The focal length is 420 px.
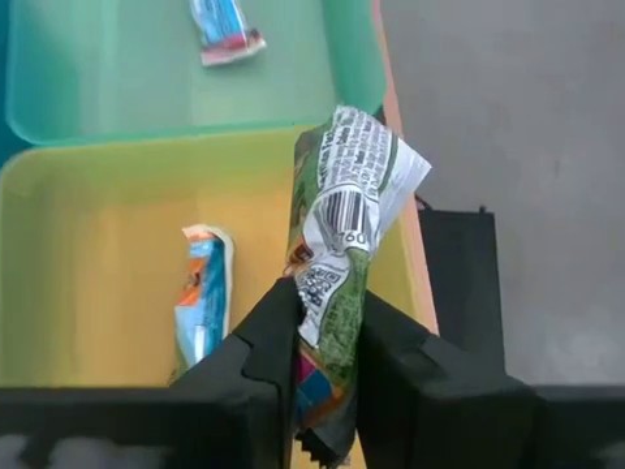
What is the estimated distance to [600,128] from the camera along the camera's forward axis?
1312 mm

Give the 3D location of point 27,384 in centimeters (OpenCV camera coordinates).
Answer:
(-13.6, 7.2, 18.9)

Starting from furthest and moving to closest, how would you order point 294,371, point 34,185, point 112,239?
point 112,239
point 34,185
point 294,371

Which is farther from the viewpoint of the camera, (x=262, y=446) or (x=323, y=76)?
(x=323, y=76)

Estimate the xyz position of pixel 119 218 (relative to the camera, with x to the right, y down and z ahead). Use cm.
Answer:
(-11.8, -1.0, 24.7)

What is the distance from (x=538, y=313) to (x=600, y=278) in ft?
0.701

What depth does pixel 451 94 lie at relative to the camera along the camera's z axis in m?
1.267

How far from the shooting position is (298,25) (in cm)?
29.0

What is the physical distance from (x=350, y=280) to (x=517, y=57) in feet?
4.864

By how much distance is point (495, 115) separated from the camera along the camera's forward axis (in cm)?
127.4

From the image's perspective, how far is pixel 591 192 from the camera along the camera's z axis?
4.149ft

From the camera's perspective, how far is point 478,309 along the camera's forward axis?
642 mm

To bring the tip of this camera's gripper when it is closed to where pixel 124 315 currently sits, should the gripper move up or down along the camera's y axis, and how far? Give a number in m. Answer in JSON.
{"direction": "down", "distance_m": 0.030}

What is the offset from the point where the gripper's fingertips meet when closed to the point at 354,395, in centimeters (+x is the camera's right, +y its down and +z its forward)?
(0.8, 1.4, -2.4)

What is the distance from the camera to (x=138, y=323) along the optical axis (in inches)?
9.30

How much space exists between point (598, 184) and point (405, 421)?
57.27 inches

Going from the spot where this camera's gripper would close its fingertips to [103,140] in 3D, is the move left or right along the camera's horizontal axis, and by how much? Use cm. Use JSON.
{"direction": "left", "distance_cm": 10.0}

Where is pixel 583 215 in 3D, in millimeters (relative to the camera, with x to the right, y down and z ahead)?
(752, -53, 1245)

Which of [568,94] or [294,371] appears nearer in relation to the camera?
[294,371]

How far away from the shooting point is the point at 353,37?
0.254 metres

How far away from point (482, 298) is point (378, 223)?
60.6 cm

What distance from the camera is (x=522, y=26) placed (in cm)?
135.2

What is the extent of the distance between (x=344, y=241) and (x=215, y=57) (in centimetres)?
22.5

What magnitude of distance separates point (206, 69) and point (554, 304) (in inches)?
46.49

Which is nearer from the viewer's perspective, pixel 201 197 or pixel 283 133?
pixel 283 133

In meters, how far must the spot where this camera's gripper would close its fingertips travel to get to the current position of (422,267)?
0.113

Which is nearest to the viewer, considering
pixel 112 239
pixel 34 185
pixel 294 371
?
pixel 294 371
